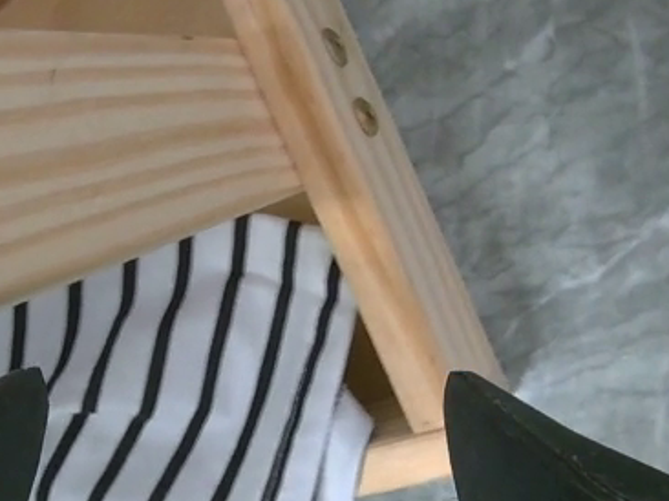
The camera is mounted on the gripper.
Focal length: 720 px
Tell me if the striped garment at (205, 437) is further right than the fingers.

no

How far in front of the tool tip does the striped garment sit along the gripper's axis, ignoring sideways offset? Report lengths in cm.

Ignoring sideways offset, the striped garment is ahead of the fingertips along the gripper's axis by 3.7 cm.

